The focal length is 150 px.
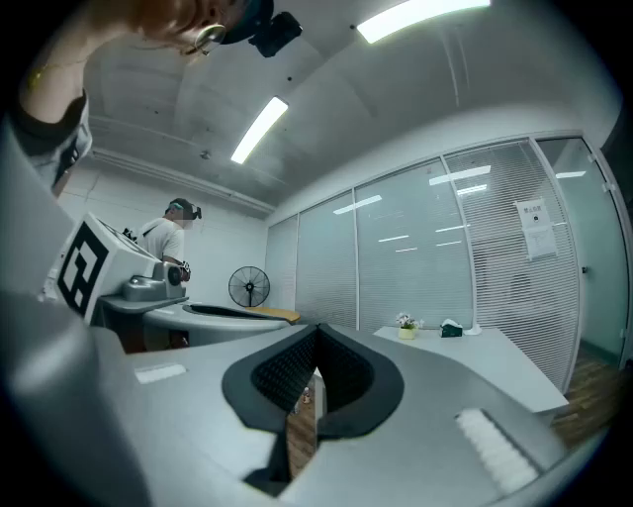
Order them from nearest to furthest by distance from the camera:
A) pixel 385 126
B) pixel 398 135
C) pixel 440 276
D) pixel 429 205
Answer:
pixel 440 276 → pixel 429 205 → pixel 398 135 → pixel 385 126

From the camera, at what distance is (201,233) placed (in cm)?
238.7

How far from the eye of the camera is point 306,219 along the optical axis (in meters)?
2.302

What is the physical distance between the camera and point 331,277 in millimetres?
1787

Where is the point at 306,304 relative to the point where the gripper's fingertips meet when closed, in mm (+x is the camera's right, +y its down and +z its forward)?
(-172, 681, 1914)

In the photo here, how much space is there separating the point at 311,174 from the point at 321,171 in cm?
26.7

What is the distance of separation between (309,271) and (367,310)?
3.166ft

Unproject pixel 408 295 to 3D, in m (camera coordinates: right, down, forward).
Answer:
(0.790, 0.381, 1.168)

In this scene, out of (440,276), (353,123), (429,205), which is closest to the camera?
(440,276)

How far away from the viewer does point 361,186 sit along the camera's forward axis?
1.679 meters

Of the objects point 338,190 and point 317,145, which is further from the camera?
point 317,145

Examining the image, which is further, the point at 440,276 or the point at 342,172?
the point at 342,172

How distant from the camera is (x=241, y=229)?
289.6cm

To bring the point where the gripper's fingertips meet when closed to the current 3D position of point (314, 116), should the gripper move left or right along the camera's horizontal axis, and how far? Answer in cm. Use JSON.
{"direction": "left", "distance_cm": 6.6}

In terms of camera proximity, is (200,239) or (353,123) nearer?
(353,123)

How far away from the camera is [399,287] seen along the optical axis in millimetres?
1239

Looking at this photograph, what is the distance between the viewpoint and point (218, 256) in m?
2.521

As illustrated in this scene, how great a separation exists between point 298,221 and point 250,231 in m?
1.257

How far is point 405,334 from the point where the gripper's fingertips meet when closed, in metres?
1.115

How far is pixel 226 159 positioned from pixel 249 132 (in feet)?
4.578

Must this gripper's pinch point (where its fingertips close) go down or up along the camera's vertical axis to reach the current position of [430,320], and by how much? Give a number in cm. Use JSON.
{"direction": "down", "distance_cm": 51.0}

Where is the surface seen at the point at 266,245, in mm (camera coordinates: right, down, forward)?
(-1139, -153, 3142)

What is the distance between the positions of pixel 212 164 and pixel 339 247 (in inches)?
116.36

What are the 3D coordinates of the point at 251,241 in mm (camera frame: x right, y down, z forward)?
(-1418, -232, 2987)

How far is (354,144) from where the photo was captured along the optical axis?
181.8 cm

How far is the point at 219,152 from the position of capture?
2114mm

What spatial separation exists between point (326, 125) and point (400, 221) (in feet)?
6.164
